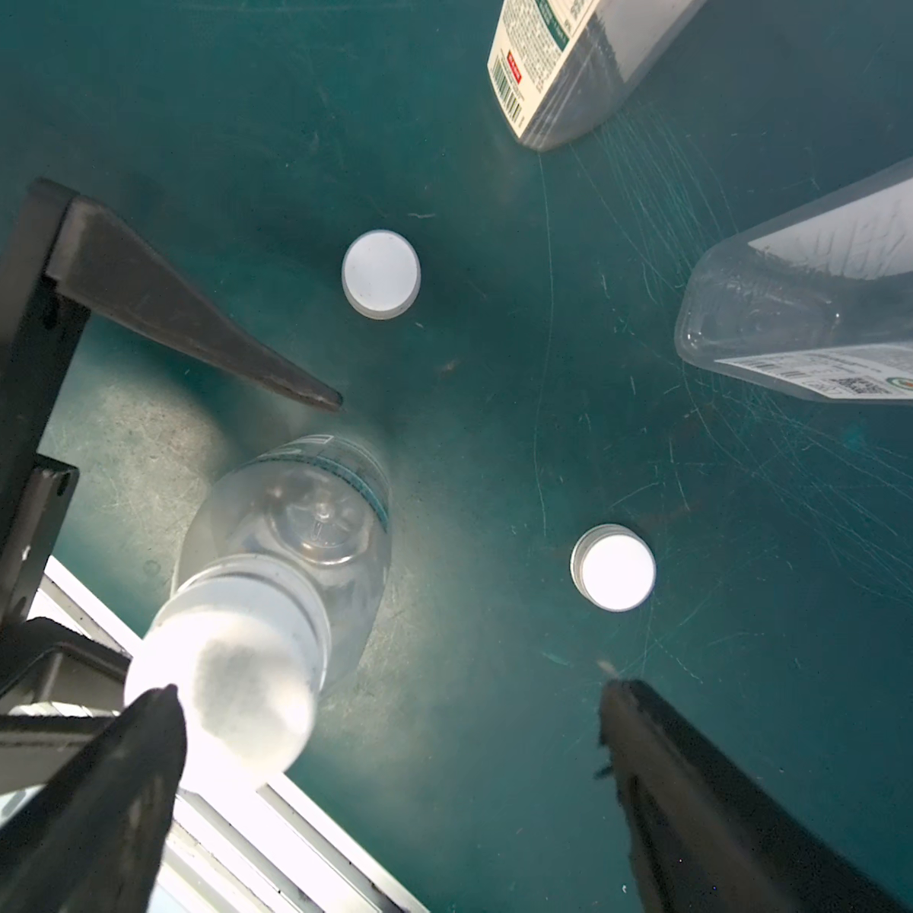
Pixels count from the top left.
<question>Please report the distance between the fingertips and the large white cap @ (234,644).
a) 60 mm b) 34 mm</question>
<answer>b</answer>
